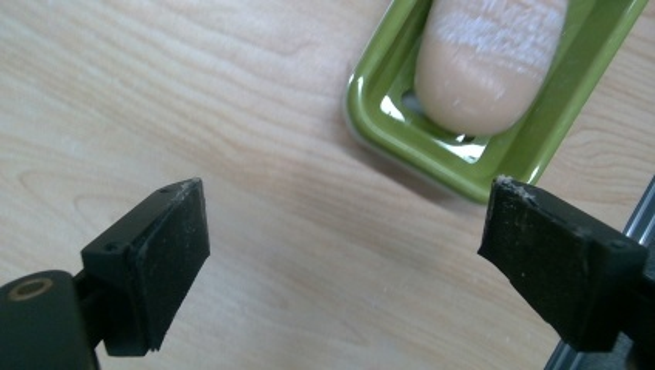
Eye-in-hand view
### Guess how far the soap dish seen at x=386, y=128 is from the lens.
I'd say 0.137 meters.

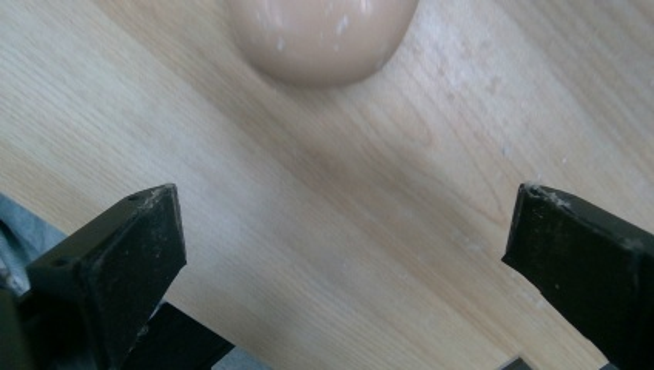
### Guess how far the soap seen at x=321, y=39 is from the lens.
I'd say 0.091 meters.

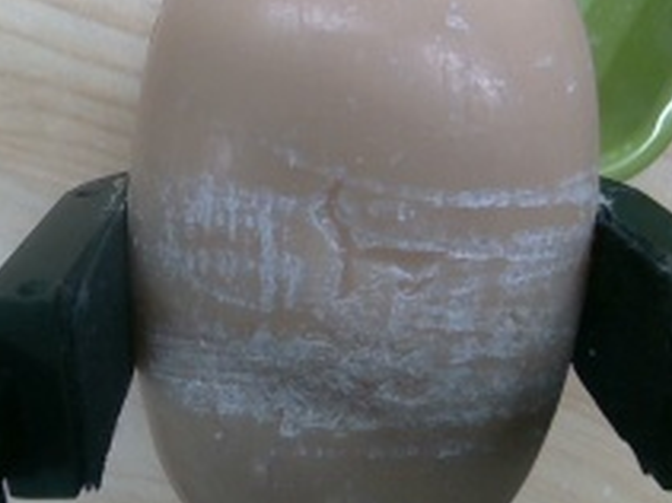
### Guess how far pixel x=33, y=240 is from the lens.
I'd say 0.076 meters.

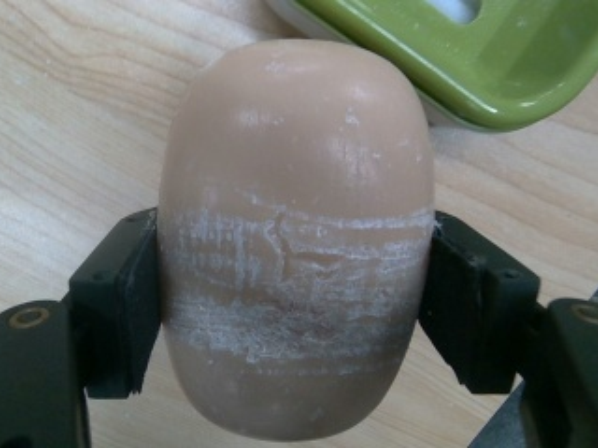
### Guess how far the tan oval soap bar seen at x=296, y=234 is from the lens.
I'd say 0.070 meters.

